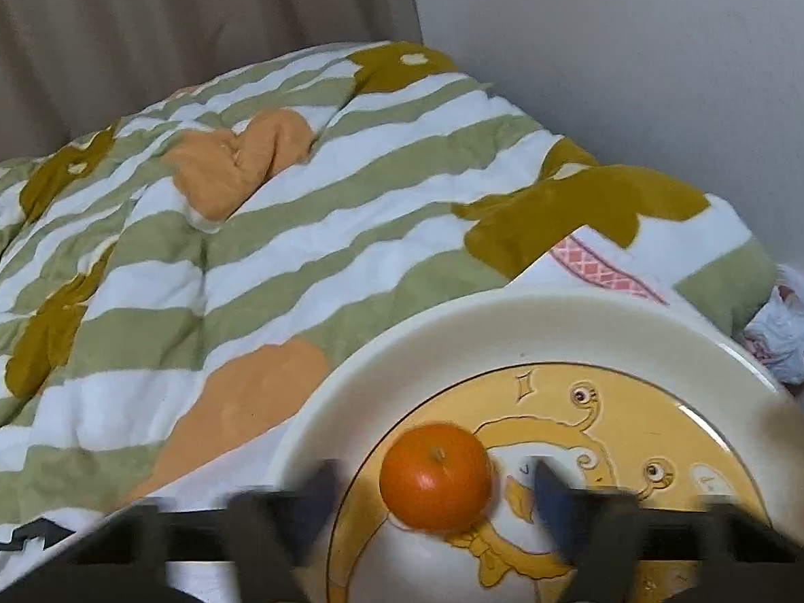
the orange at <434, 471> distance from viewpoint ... 15.3 centimeters
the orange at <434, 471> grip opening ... 3.5 centimeters
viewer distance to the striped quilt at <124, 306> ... 44.4 centimeters
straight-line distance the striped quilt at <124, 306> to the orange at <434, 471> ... 43.6 centimeters
